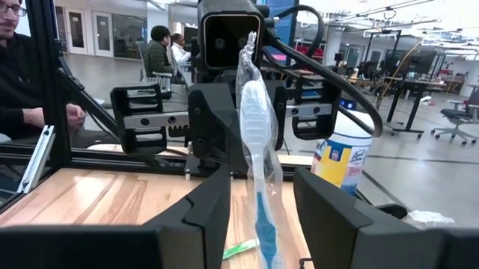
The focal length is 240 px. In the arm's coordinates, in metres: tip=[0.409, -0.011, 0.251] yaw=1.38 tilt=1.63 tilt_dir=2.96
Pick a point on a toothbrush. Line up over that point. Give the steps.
Toothbrush: pixel (257, 142)
Where the gripper would land: (263, 177)
Offset right in the picture: about -0.004 m
Offset up in the picture: about 0.005 m
Picture right, in the arm's axes = (cos(yaw), sin(yaw)) = (cos(1.38), sin(1.38)) = (0.190, 0.982)
Picture up, in the arm's axes = (-sin(yaw), cos(yaw)) = (-0.982, 0.190)
Move = offset right * picture right + offset up * picture up = -0.004 * (0.190, 0.982) + 0.005 * (-0.982, 0.190) = (-0.006, -0.003) m
Goal = tip + move = (0.409, -0.011) + (-0.006, -0.003) = (0.403, -0.014) m
Length of the move = sqrt((-0.006)^2 + (-0.003)^2) = 0.007 m
Lined up to begin with (within 0.02 m)? 0.007 < 0.02, so yes
